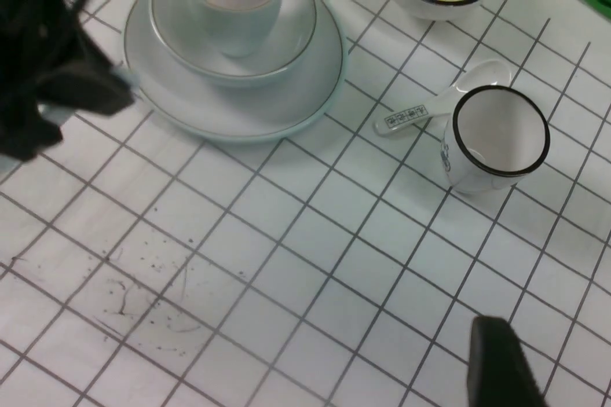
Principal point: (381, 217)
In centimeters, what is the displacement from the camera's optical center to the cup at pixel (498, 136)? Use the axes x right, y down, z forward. (9.9, -6.8, 44.2)
